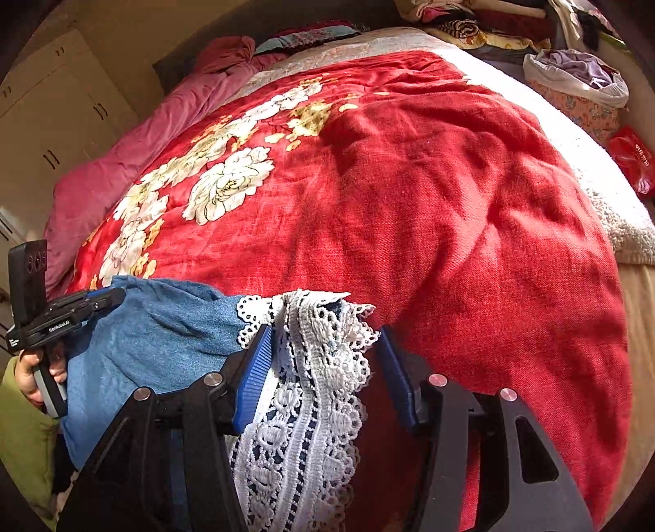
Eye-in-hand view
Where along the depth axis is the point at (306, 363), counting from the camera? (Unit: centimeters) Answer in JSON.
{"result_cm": 10.2}

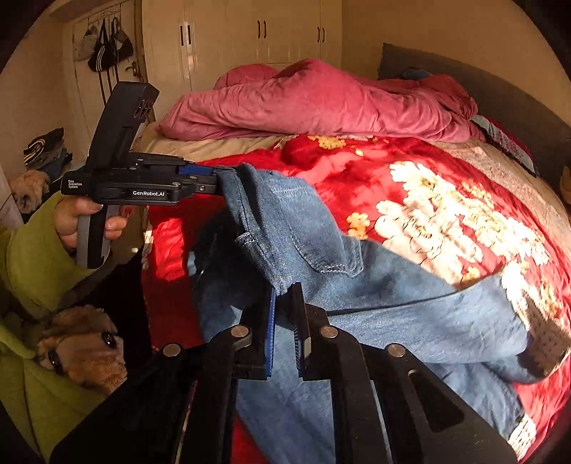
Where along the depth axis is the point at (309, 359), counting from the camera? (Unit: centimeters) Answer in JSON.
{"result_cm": 6.8}

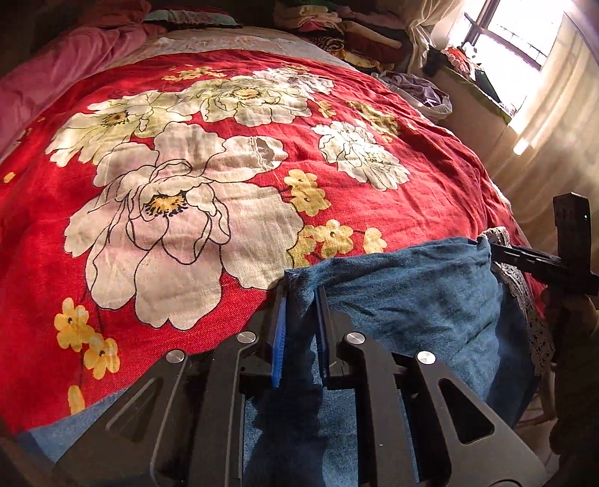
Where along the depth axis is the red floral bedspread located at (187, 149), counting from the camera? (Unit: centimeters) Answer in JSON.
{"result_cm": 15.3}

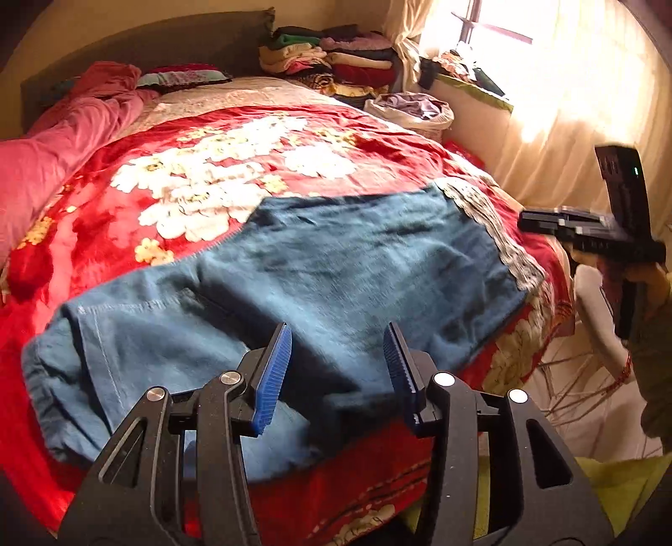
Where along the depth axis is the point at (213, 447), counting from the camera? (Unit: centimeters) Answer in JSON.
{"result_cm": 4.6}

